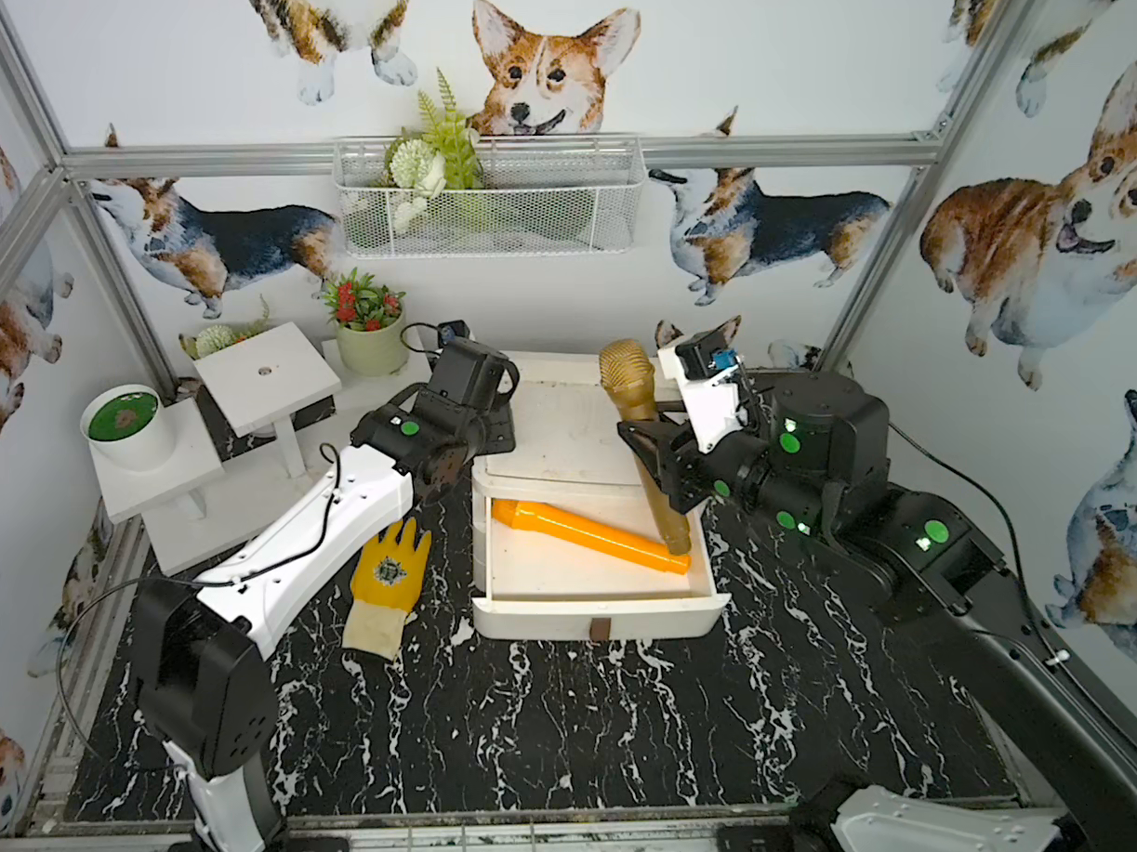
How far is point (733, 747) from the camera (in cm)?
84.3
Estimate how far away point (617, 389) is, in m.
0.625
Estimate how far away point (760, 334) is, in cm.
122.4
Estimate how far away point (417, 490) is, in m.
0.588
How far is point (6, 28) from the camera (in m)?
0.809
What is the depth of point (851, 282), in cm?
113.6
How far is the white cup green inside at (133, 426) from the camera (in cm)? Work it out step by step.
Real span: about 9.7 cm
Endpoints: (104, 455), (162, 397)
Apparent span = sqrt((162 - 104)^2 + (455 - 397)^2) = 82 px
Focal length: about 690 px
Distance from the camera = focal length * real span / apparent span = 690 * 9.7 / 82 = 81.6 cm
